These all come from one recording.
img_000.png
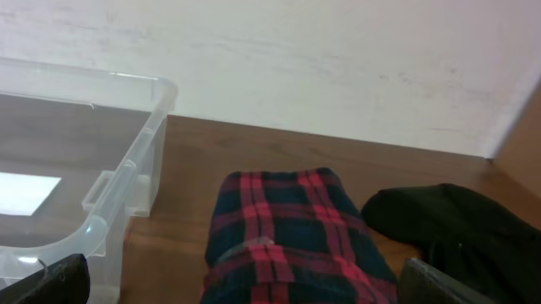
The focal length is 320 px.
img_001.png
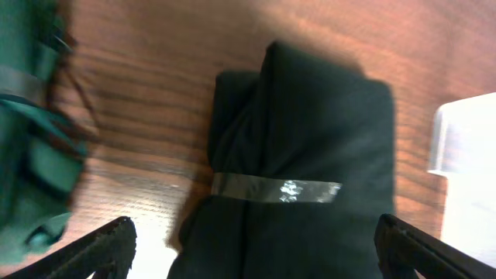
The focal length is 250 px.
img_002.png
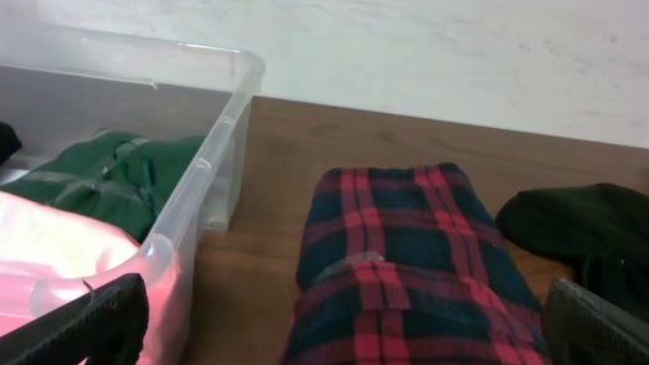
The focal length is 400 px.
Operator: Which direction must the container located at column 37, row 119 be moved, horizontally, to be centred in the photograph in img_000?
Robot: right
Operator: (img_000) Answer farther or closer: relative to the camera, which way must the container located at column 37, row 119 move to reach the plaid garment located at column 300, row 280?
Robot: closer
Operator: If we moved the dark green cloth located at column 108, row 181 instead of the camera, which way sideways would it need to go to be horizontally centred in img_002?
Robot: right
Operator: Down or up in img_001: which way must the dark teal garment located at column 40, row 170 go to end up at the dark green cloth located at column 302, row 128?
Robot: up
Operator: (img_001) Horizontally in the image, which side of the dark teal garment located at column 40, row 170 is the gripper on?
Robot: right
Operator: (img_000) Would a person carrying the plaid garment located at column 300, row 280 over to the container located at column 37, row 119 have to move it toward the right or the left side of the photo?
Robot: left
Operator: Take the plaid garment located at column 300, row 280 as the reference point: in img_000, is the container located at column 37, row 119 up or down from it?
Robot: up
